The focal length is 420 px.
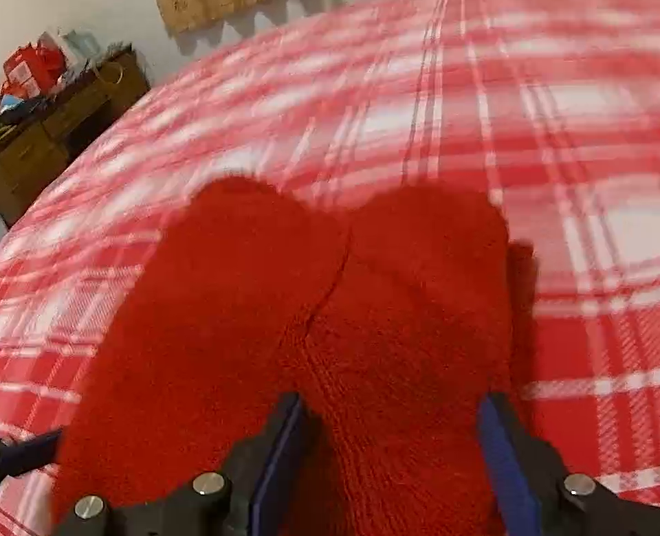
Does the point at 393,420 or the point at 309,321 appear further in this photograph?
the point at 309,321

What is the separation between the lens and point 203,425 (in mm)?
137

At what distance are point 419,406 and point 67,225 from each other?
549mm

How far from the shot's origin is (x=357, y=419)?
0.12 m

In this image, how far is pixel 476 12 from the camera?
1.840 ft

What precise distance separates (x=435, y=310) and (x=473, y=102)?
0.779 ft

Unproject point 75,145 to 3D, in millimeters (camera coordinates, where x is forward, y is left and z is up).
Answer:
(1852, 1342, 642)

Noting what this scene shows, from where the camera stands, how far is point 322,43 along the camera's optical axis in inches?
26.79

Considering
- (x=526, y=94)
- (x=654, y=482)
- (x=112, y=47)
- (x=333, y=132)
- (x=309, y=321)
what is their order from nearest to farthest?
1. (x=654, y=482)
2. (x=309, y=321)
3. (x=526, y=94)
4. (x=333, y=132)
5. (x=112, y=47)

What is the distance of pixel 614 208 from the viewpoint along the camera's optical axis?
0.18 metres

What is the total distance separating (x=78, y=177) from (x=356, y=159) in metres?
0.62

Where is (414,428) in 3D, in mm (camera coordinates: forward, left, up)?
(119, -25, -48)

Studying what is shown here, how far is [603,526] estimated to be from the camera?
5.3 centimetres

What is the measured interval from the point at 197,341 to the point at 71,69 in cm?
249.1

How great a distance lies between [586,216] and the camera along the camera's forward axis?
0.605 ft

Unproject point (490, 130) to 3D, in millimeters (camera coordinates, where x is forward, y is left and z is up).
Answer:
(271, -110, 98)

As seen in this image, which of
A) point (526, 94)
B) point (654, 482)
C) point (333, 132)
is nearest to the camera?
point (654, 482)

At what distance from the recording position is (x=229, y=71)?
786 millimetres

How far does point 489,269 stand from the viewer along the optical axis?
15.8 centimetres

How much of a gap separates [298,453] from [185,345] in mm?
79

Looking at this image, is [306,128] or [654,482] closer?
[654,482]

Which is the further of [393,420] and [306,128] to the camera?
[306,128]

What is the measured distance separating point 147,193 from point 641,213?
446mm
